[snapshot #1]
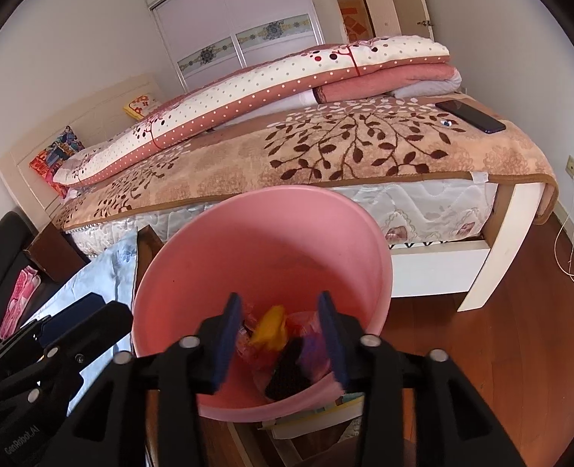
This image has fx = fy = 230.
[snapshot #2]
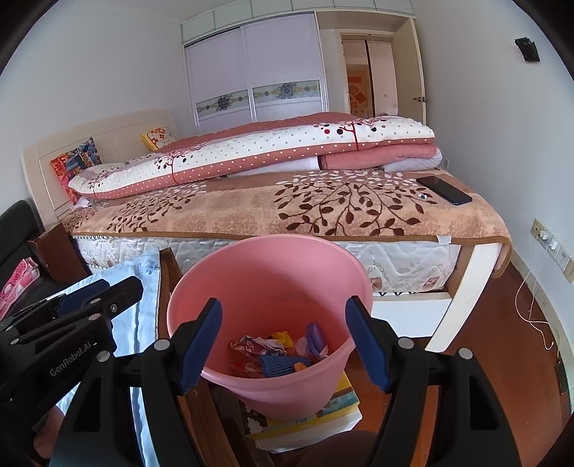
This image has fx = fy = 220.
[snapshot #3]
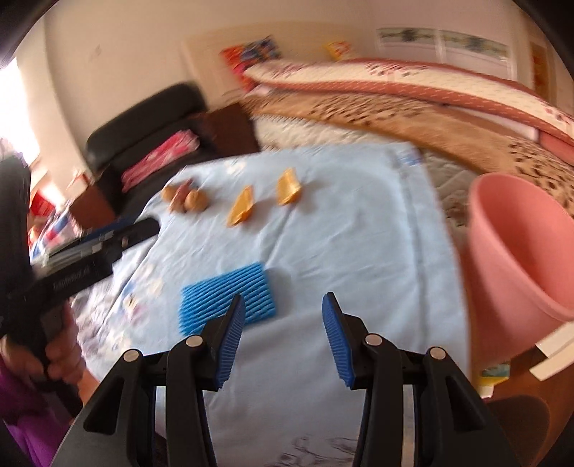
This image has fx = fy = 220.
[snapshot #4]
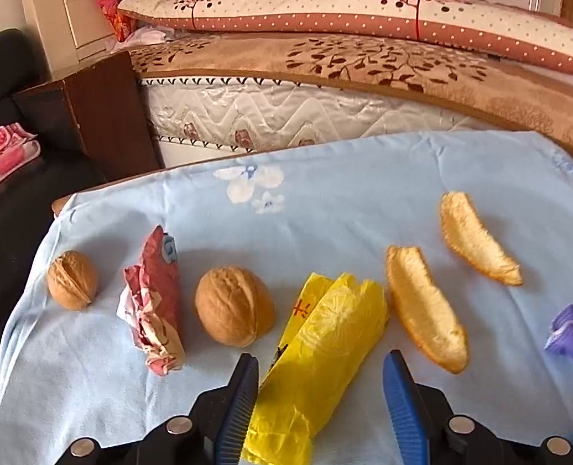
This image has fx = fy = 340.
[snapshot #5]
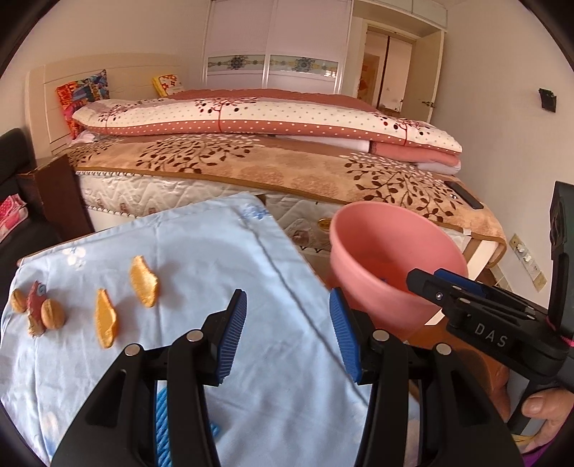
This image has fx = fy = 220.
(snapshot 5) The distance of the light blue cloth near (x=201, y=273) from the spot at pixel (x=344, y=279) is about 17.0 cm.
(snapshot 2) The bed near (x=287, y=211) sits 44.2 cm from the camera.
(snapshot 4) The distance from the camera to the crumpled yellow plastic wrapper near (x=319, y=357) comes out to 12.3 cm.
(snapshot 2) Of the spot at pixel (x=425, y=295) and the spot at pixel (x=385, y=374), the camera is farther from the spot at pixel (x=425, y=295).
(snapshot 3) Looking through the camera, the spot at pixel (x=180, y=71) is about 101.9 cm away.
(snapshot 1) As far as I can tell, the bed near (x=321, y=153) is 34.0 cm from the camera.
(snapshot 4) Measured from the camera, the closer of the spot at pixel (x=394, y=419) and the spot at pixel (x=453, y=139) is the spot at pixel (x=394, y=419).
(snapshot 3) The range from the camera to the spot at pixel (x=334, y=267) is 19.7 cm.
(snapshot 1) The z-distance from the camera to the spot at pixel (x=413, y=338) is 52.2 cm.
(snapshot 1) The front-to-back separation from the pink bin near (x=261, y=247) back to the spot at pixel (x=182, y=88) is 194.4 cm.
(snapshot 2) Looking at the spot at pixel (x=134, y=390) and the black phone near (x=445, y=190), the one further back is the black phone near (x=445, y=190).
